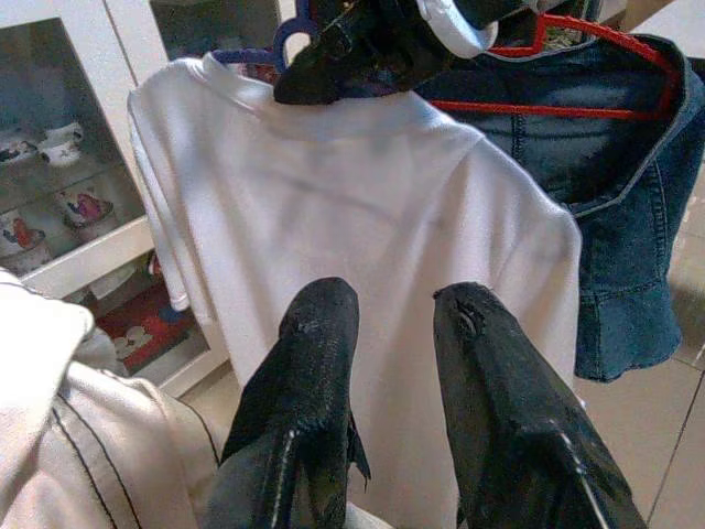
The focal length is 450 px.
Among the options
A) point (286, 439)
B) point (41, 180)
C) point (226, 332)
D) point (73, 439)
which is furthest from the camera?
point (41, 180)

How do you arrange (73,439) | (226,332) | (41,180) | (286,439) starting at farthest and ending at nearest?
(41,180), (226,332), (73,439), (286,439)

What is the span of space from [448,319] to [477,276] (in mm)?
186

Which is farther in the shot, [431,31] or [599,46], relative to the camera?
[599,46]

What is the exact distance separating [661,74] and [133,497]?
42.5cm

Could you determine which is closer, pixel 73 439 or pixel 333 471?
pixel 333 471

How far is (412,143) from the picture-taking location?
0.257m

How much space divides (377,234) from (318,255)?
0.062m

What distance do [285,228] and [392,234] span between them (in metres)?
0.094

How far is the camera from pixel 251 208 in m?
0.348

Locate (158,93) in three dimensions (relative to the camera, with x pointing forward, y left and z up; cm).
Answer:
(32.8, 14.5, 12.5)

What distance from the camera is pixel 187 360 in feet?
3.292

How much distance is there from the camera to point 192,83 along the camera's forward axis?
305mm

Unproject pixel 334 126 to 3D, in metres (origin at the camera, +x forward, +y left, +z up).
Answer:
(0.269, 0.013, 0.082)

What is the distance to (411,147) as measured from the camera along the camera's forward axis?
0.259 metres

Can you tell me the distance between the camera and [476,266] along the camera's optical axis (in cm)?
26.5

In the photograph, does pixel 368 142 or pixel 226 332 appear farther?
pixel 226 332

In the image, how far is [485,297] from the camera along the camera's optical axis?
86 mm

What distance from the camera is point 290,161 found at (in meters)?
0.302

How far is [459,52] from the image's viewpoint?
0.188 metres

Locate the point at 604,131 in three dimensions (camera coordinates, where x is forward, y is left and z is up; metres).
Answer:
(0.346, -0.193, 0.102)

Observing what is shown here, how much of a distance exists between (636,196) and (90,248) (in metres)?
0.746

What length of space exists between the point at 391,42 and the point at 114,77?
23.02 inches
